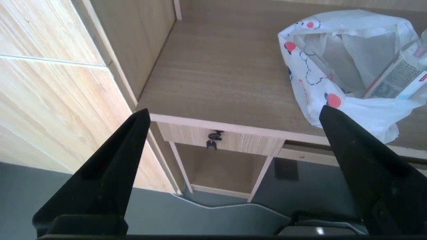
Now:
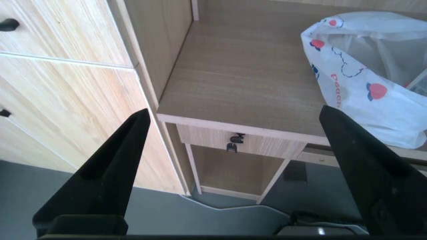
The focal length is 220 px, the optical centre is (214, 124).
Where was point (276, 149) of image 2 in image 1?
[256, 146]
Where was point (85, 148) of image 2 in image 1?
[72, 147]
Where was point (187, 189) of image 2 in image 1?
[177, 188]
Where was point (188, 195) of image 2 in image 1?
[179, 193]
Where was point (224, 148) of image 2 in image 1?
[205, 145]
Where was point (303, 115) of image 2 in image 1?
[279, 112]
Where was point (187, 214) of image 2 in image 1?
[177, 212]
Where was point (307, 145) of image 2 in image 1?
[286, 141]
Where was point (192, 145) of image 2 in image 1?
[176, 143]
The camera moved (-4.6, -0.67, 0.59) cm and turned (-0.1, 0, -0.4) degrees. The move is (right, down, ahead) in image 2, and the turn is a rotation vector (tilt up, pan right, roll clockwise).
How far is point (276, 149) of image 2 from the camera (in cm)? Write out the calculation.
In image 1: (256, 146)
Lens distortion: small
With the camera's turn undone = (256, 146) rotated by (0.1, 0, 0.4) degrees = (256, 146)
Disparity in x = 256 - 276 = -20 px
Pixels from centre = 256 - 214 = 42 px
Depth = (focal length * move right - pixels from centre * move ahead) / disparity = (220 * (-4.6) - 42 * 0.59) / (-20) = (-1012 - 24.78) / (-20) = -1036.78 / (-20) = 51.8 cm
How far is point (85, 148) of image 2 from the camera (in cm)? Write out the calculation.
In image 1: (72, 147)
Lens distortion: small
With the camera's turn undone = (72, 147) rotated by (0.1, 0, 0.4) degrees = (72, 146)
Disparity in x = 72 - 85 = -13 px
Pixels from centre = 72 - 214 = -142 px
Depth = (focal length * move right - pixels from centre * move ahead) / disparity = (220 * (-4.6) - (-142) * 0.59) / (-13) = (-1012 - (-83.78)) / (-13) = -928.22 / (-13) = 71.4 cm
